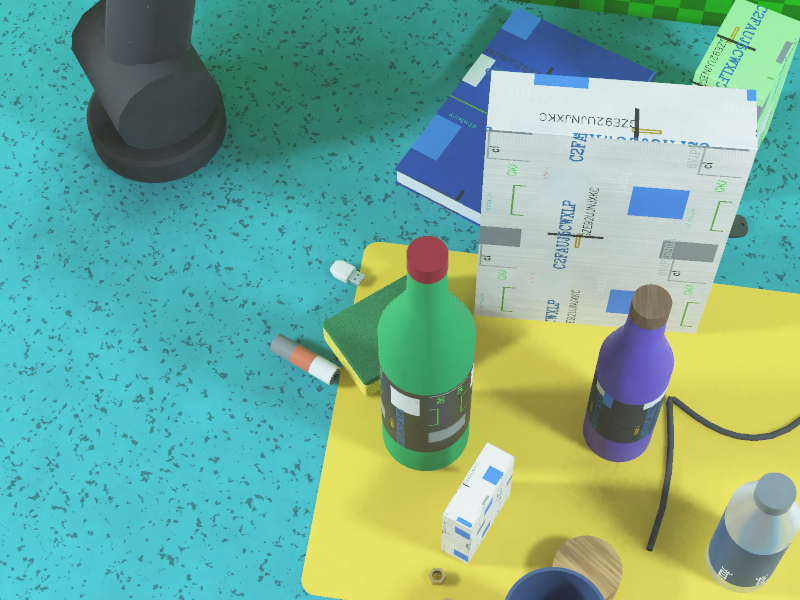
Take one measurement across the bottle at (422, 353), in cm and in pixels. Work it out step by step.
Physical span ≈ 7.3 cm
Edges: (379, 353), (474, 353)
Apparent span = 474 - 379 = 95 px
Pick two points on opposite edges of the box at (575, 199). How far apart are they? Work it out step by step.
Physical span ≈ 20.1 cm
Edges: (482, 193), (736, 212)
Apparent span = sqrt((736 - 482)^2 + (212 - 193)^2) = 255 px
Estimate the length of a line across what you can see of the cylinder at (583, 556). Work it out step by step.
Physical span ≈ 5.4 cm
Edges: (564, 544), (620, 580)
Apparent span = sqrt((620 - 564)^2 + (580 - 544)^2) = 67 px
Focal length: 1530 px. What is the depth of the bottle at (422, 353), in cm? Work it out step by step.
Depth = focal length * physical span / apparent span = 1530 * 7.3 / 95 = 117.6 cm
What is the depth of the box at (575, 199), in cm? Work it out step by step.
Depth = focal length * physical span / apparent span = 1530 * 20.1 / 255 = 120.6 cm
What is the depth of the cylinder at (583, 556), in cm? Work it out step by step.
Depth = focal length * physical span / apparent span = 1530 * 5.4 / 67 = 123.3 cm
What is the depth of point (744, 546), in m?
1.188
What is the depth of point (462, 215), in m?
1.455
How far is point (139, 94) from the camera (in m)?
1.363
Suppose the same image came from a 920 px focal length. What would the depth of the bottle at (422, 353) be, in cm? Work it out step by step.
Depth = focal length * physical span / apparent span = 920 * 7.3 / 95 = 70.7 cm
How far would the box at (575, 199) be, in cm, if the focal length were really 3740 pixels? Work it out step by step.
Depth = focal length * physical span / apparent span = 3740 * 20.1 / 255 = 294.8 cm
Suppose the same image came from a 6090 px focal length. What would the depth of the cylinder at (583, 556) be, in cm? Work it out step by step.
Depth = focal length * physical span / apparent span = 6090 * 5.4 / 67 = 490.8 cm
